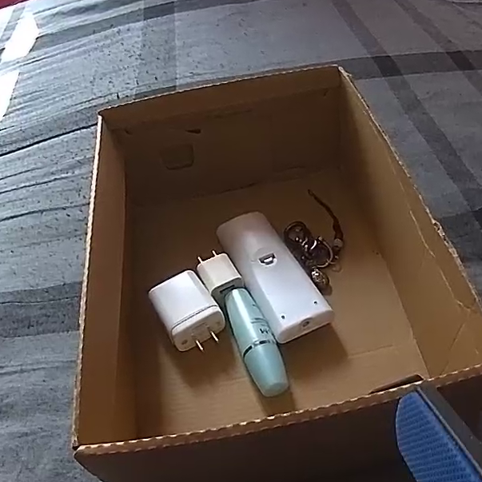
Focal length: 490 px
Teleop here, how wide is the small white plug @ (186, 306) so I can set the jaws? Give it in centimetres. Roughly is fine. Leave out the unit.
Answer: 4
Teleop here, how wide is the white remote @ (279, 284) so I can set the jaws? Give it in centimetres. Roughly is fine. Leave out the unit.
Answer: 4
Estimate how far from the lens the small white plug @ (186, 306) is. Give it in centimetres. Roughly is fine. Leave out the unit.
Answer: 36
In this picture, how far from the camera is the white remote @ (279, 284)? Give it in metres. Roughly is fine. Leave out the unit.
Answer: 0.36
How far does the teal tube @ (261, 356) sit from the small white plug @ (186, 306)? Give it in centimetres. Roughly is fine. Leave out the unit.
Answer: 7
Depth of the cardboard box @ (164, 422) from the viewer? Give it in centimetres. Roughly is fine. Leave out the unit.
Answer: 34
